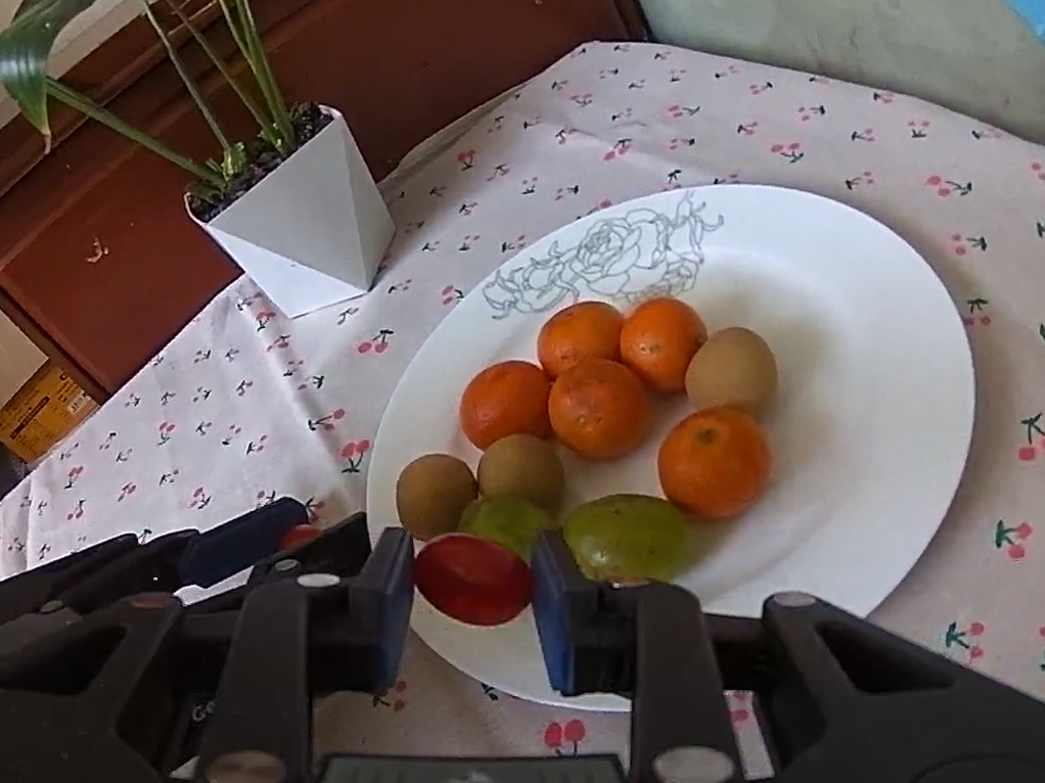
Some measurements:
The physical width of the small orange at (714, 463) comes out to 0.031 m.
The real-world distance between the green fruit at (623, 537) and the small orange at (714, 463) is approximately 0.031 m.
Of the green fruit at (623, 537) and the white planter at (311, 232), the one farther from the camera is the white planter.
